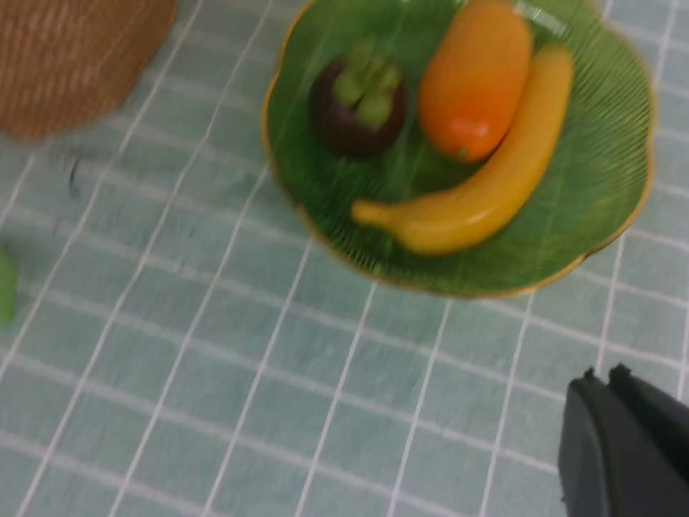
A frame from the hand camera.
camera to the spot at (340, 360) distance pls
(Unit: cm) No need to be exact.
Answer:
Around 38 cm.
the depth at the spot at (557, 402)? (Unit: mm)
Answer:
It's roughly 372 mm from the lens.
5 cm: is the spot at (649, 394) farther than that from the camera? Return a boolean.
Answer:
true
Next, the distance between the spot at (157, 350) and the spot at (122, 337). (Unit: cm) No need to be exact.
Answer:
Just about 2 cm.
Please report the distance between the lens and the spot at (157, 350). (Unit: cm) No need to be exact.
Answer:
Depth: 38 cm.
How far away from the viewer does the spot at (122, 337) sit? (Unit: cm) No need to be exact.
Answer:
I'd estimate 39 cm.
